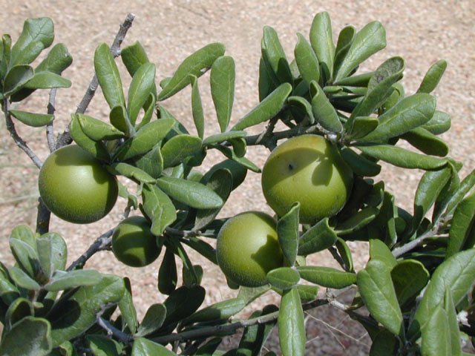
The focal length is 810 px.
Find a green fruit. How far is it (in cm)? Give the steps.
Position in the image: (306, 178)
Opposite edges: (264, 165), (350, 191)
Size in the image = sqrt((350 - 264)^2 + (191 - 165)^2) = 90 px
Actual size: about 2.4 cm
Distance = focal length * actual size / size in the image = 810 * 2.4 / 90 = 21.6 cm
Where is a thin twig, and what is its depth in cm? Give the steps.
Position in the image: (94, 80)
Opposite edges: (59, 147), (133, 13)
Size in the image = sqrt((133 - 59)^2 + (147 - 13)^2) = 153 px
Actual size: about 4.9 cm
Distance = focal length * actual size / size in the image = 810 * 4.9 / 153 = 25.9 cm
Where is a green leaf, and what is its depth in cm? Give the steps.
Position in the image: (401, 156)
Opposite edges: (355, 146), (444, 165)
Size in the image = sqrt((444 - 355)^2 + (165 - 146)^2) = 91 px
Actual size: about 2.3 cm
Distance = focal length * actual size / size in the image = 810 * 2.3 / 91 = 20.5 cm
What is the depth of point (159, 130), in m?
0.212
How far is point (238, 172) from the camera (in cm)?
24.4
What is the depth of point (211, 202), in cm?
21.6
